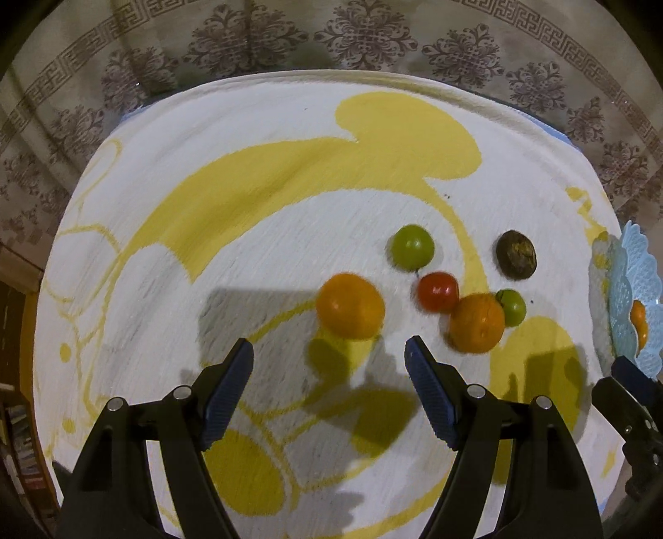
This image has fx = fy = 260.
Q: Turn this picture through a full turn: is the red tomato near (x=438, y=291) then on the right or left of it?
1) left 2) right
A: 2
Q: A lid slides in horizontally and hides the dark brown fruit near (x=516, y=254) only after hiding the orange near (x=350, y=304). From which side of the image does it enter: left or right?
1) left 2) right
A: 1
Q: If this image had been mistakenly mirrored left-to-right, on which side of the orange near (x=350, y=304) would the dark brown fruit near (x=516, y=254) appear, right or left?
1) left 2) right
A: 1
